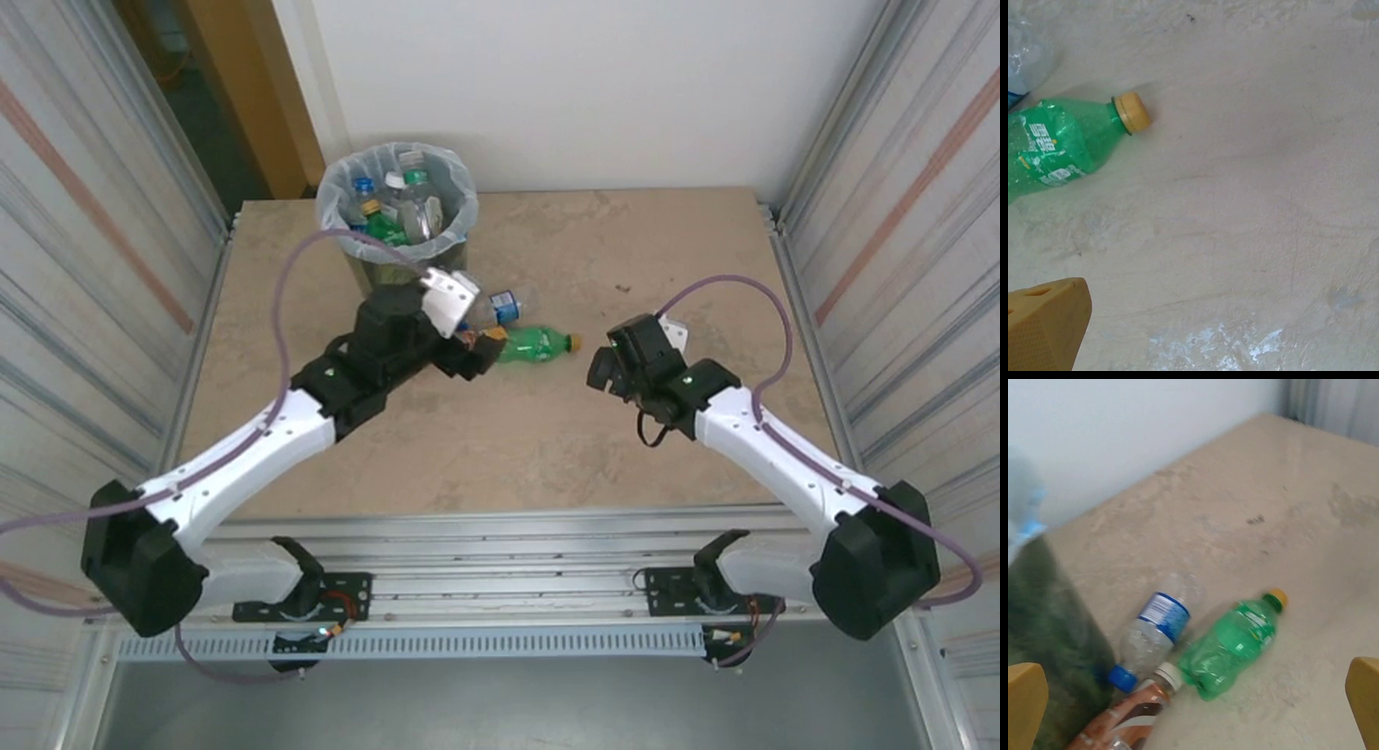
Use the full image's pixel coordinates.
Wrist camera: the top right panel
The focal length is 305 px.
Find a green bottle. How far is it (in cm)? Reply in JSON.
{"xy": [1047, 151], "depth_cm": 21.0}
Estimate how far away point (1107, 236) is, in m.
0.246
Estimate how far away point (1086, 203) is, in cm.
25.4
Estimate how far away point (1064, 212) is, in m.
0.257
